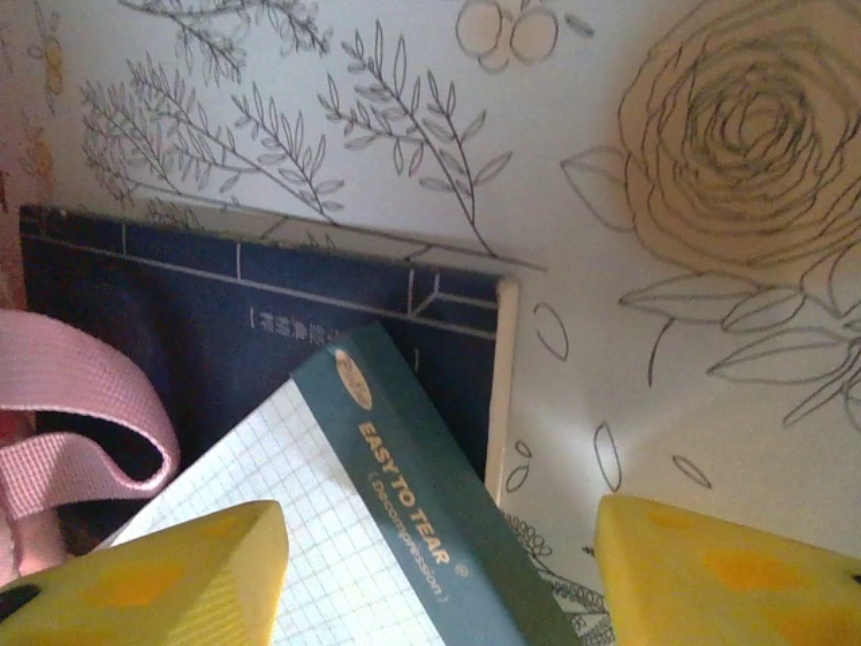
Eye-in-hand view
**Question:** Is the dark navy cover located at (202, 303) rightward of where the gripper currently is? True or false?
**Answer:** false

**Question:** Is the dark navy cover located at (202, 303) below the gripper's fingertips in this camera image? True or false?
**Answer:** false

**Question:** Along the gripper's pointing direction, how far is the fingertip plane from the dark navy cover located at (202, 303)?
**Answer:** around 0.054 meters

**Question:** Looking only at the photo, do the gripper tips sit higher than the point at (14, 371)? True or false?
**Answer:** false

